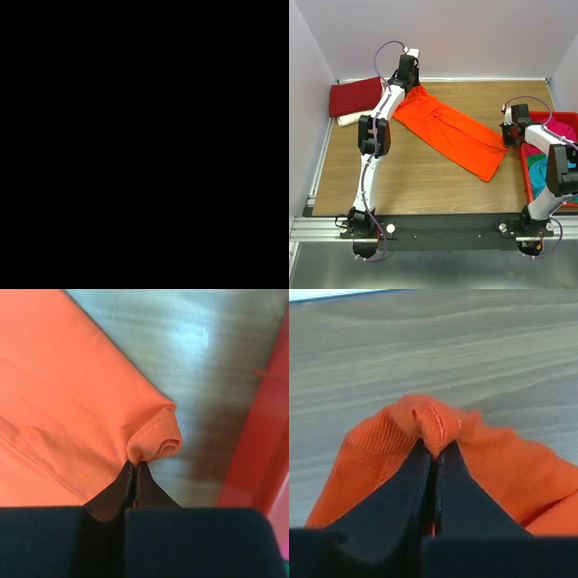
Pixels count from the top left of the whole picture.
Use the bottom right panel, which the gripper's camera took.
Q: Given the spot at (310, 482) and the pinched hem located at (430, 417), return the one closer to the camera. Use a full sentence.
A: Of the spot at (310, 482) and the pinched hem located at (430, 417), the shallower in depth is the pinched hem located at (430, 417).
Q: Work out how far the spot at (428, 309) is from the camera's viewpoint. Use centimeters. Use a full sentence.
A: The distance from the camera to the spot at (428, 309) comes out to 26.3 cm.
Q: What's the 3D distance the pinched hem located at (430, 417) to the spot at (352, 366)? Use centimeters. Use a full sentence.
A: The distance separating the pinched hem located at (430, 417) and the spot at (352, 366) is roughly 13.5 cm.
Q: Determine whether the spot at (561, 523) is positioned at a distance of less than 12 cm from the camera. Answer yes or no.
A: no
Q: I want to know how far the spot at (500, 346) is from the spot at (551, 462). Use centimeters. Use a full sentence.
A: The spot at (551, 462) lies at a distance from the spot at (500, 346) of about 6.9 cm.
Q: Please report the distance between the lens and the spot at (551, 462). Use centimeters. Use a full sentence.
A: The range from the camera to the spot at (551, 462) is 24.1 cm.
